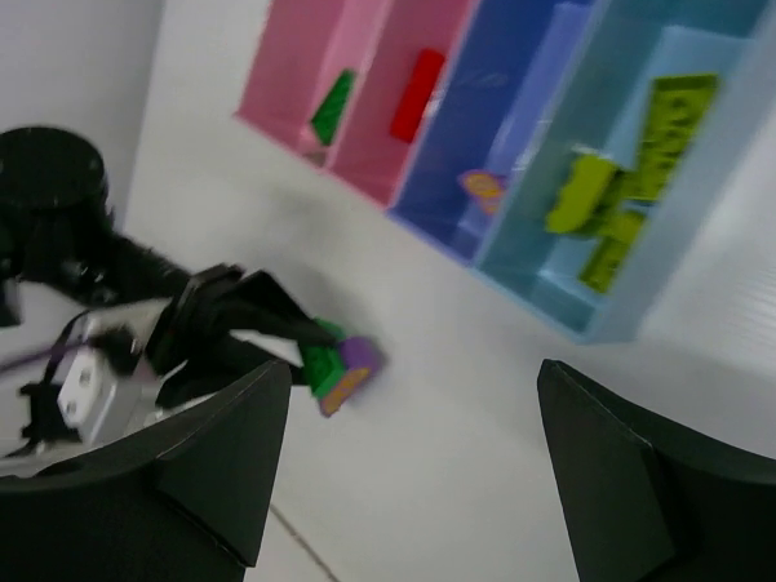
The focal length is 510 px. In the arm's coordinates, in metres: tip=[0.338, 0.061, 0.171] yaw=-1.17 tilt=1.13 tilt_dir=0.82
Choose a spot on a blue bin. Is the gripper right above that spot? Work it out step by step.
Blue bin: pixel (732, 31)
Spot straight below the gripper: (625, 364)
Error right in the image ≈ 0.068 m
Error up in the image ≈ 0.167 m
Image right, in the arm's axes = (cos(yaw), sin(yaw)) = (cos(-1.17), sin(-1.17)) = (0.390, -0.921)
Image up, in the arm's axes = (-sin(yaw), cos(yaw)) = (0.921, 0.390)
Move = error right × image right + error up × image up = 0.068 × (0.390, -0.921) + 0.167 × (0.921, 0.390) = (0.180, 0.003) m
New position = tip + move = (0.338, 0.061) + (0.180, 0.003) = (0.518, 0.064) m
Distance to move = √(0.180² + 0.003²) = 0.180 m
Lined up (within 0.02 m)? 0.180 ≥ 0.02, so no
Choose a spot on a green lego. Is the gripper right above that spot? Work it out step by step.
Green lego: pixel (326, 121)
Spot straight below the gripper: (625, 364)
Error right in the image ≈ -0.246 m
Error up in the image ≈ 0.216 m
Image right, in the arm's axes = (cos(yaw), sin(yaw)) = (cos(-1.17), sin(-1.17)) = (0.390, -0.921)
Image up, in the arm's axes = (-sin(yaw), cos(yaw)) = (0.921, 0.390)
Move = error right × image right + error up × image up = -0.246 × (0.390, -0.921) + 0.216 × (0.921, 0.390) = (0.103, 0.311) m
New position = tip + move = (0.338, 0.061) + (0.103, 0.311) = (0.441, 0.372) m
Distance to move = √(0.103² + 0.311²) = 0.328 m
Lined up (within 0.02 m)? 0.328 ≥ 0.02, so no
